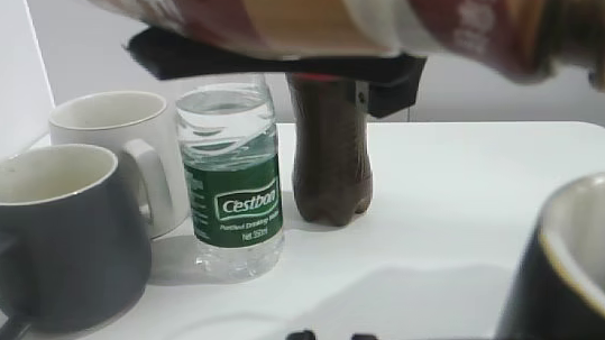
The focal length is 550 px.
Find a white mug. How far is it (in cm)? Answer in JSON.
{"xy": [157, 173], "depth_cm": 36.2}
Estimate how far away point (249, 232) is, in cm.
33.8
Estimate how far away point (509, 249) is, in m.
0.380
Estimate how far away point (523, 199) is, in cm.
44.3
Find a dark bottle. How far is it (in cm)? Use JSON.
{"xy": [332, 167], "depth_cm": 38.7}
